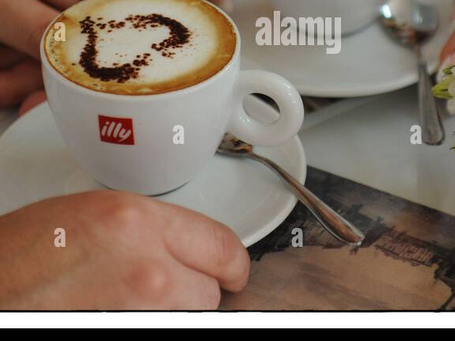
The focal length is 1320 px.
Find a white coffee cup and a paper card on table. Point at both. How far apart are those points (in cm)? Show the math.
White coffee cup: at (164, 124), depth ≈ 62.0 cm
Paper card on table: at (387, 260), depth ≈ 64.6 cm
Gap across the image ≈ 12.6 cm
Depth gap = 64.6 - 62.0 = 2.6 cm
Straight-line distance = sqrt(gap across the image^2 + depth gap^2) = sqrt(12.6^2 + 2.6^2) = 12.9 cm
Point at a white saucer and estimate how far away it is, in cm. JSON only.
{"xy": [209, 192], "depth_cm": 66.6}
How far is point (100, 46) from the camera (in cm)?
64.1
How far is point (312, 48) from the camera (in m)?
0.767
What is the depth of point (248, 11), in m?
0.795
